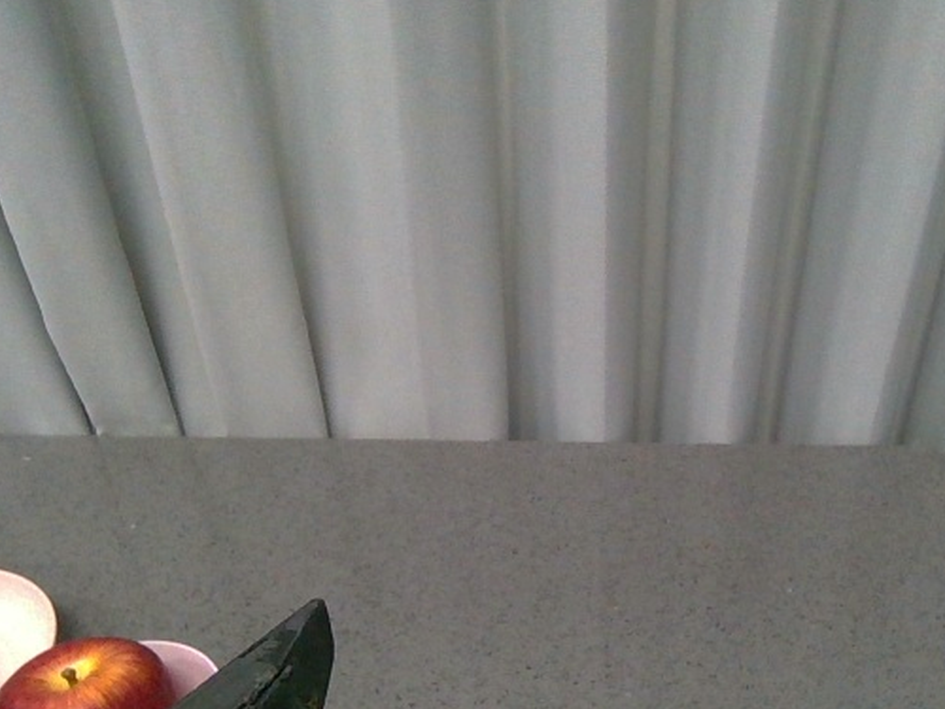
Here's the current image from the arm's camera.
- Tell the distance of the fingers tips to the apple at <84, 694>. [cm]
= 35.6
